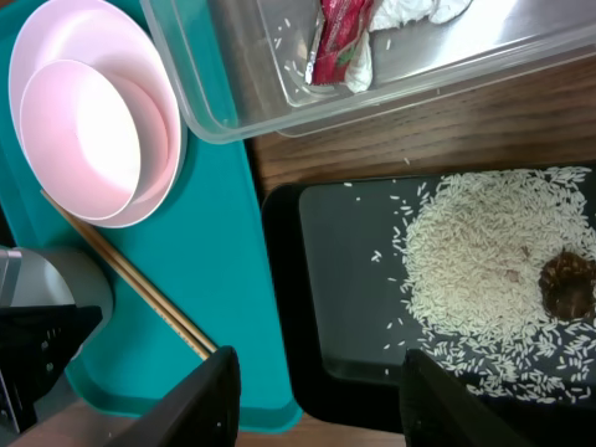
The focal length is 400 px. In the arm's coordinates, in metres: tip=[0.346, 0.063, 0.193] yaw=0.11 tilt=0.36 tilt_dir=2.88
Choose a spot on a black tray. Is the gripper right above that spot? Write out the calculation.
Black tray: pixel (325, 227)
Where the gripper would land: (417, 193)
Gap right in the image ≈ -0.066 m
Gap up in the image ≈ -0.033 m
Image right, in the arm's axes = (cos(yaw), sin(yaw)) = (cos(0.11), sin(0.11)) = (0.994, 0.110)
Image up, in the arm's axes = (-sin(yaw), cos(yaw)) = (-0.110, 0.994)
Move = gap right * image right + gap up * image up = -0.066 * (0.994, 0.110) + (-0.033) * (-0.110, 0.994) = (-0.062, -0.040) m
Goal = tip + move = (0.346, 0.063) + (-0.062, -0.040) = (0.284, 0.023) m
Distance to move = sqrt((-0.062)^2 + (-0.040)^2) = 0.074 m
Lined up (within 0.02 m)? 0.074 >= 0.02, so no
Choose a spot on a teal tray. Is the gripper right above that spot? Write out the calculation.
Teal tray: pixel (195, 248)
Where the gripper would land: (417, 193)
Gap right in the image ≈ -0.187 m
Gap up in the image ≈ -0.067 m
Image right, in the arm's axes = (cos(yaw), sin(yaw)) = (cos(0.11), sin(0.11)) = (0.994, 0.110)
Image up, in the arm's axes = (-sin(yaw), cos(yaw)) = (-0.110, 0.994)
Move = gap right * image right + gap up * image up = -0.187 * (0.994, 0.110) + (-0.067) * (-0.110, 0.994) = (-0.179, -0.087) m
Goal = tip + move = (0.346, 0.063) + (-0.179, -0.087) = (0.167, -0.024) m
Distance to move = sqrt((-0.179)^2 + (-0.087)^2) = 0.199 m
Lined up (within 0.02 m)? 0.199 >= 0.02, so no
